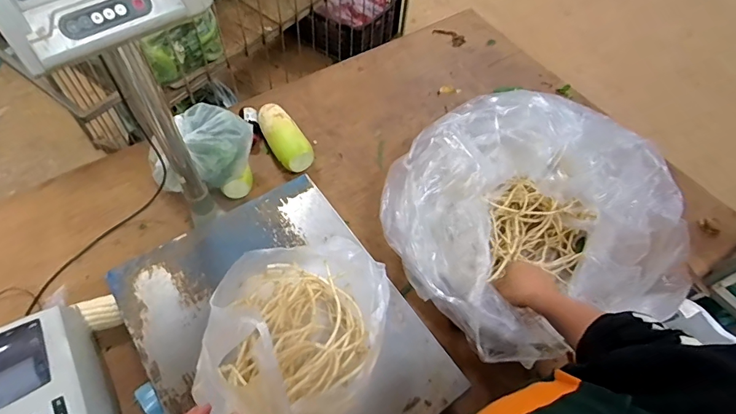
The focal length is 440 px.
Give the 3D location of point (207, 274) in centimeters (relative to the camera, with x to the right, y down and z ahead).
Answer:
(-27.2, 11.5, 73.7)

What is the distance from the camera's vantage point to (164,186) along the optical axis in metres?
0.931

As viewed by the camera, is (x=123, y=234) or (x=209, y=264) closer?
(x=209, y=264)

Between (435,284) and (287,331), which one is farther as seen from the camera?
(435,284)

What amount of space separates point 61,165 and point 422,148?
5.557ft

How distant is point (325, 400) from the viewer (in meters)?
0.542

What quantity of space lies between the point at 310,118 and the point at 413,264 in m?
0.503

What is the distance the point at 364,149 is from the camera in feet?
3.510

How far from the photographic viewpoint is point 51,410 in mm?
588

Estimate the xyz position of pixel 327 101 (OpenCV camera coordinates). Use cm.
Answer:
(-10.4, -27.1, 112.3)

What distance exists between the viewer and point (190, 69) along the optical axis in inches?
48.48

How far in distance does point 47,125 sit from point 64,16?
74.94 inches

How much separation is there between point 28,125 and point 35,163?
231mm

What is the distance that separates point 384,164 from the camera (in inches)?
40.06

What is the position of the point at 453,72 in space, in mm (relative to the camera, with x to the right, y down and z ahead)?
(239, -376, 1223)

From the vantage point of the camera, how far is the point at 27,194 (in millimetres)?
911

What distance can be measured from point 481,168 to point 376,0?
1.427m

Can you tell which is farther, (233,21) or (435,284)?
(233,21)

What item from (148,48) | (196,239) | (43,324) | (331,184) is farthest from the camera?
(148,48)

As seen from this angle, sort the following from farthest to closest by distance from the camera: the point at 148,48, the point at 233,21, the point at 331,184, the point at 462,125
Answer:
1. the point at 233,21
2. the point at 148,48
3. the point at 331,184
4. the point at 462,125

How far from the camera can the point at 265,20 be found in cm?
141.9

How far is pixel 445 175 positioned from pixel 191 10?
453mm

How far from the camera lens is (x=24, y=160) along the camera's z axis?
187.2 centimetres
